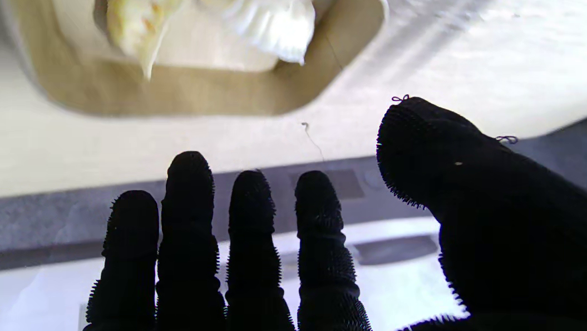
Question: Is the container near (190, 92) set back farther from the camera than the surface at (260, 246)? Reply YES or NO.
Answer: YES

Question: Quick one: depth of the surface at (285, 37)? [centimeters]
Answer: 18.4 centimeters

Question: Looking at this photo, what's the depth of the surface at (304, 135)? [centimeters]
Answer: 39.2 centimeters

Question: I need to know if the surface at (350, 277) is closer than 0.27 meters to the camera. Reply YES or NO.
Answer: YES

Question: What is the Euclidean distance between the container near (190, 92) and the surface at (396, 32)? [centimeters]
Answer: 16.7 centimeters

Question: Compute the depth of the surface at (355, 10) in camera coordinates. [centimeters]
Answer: 17.0 centimeters

